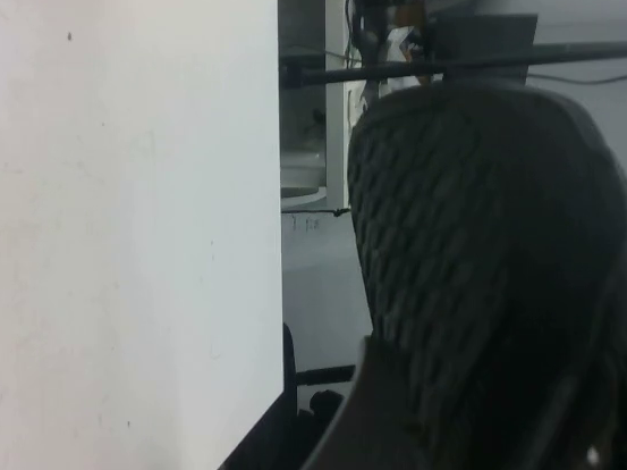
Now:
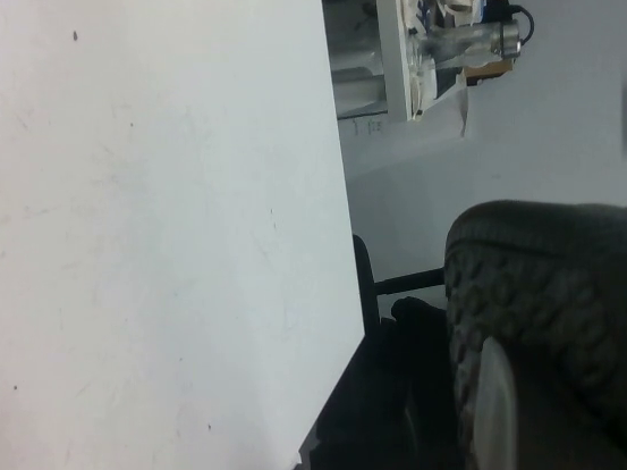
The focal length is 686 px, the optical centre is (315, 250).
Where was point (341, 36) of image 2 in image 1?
[293, 135]
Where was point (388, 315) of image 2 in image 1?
[306, 407]
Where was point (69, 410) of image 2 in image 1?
[10, 356]
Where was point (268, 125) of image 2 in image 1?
[219, 166]
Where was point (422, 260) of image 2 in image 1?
[344, 358]
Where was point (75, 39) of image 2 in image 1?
[69, 39]
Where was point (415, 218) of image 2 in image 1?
[342, 316]
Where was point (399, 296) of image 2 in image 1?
[319, 389]
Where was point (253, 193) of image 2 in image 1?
[198, 221]
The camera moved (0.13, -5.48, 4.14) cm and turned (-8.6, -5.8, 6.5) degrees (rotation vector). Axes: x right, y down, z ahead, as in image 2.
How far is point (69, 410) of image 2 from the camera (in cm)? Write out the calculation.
Same point in image 1: (10, 356)
Lens distortion: small
Corrected for the turn = (10, 356) rotated by (8.6, 5.8, -6.5) degrees = (101, 279)
Parallax in y = 279 − 410 = -131 px
Pixels from centre = 279 − 250 = 29 px
Depth = (focal length × move down − pixels from centre × move ahead) / parallax = (686 × (-5.48) − 29 × 4.14) / (-131) = (-3759.28 − 120.06) / (-131) = -3879.34 / (-131) = 29.6 cm
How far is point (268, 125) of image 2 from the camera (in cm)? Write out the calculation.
Same point in image 1: (219, 166)
Lens distortion: small
Corrected for the turn = (219, 166) rotated by (8.6, 5.8, -6.5) degrees = (272, 68)
Parallax in y = 68 − 125 = -57 px
Pixels from centre = 68 − 250 = -182 px
Depth = (focal length × move down − pixels from centre × move ahead) / parallax = (686 × (-5.48) − (-182) × 4.14) / (-57) = (-3759.28 − (-753.48)) / (-57) = -3005.8 / (-57) = 52.7 cm
